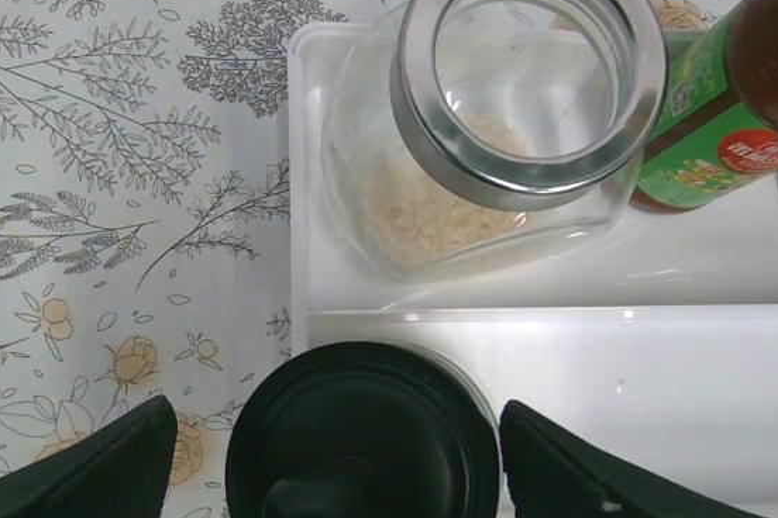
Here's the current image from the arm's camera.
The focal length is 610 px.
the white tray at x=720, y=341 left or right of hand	right
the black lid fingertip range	18 millimeters
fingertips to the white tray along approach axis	80 millimeters
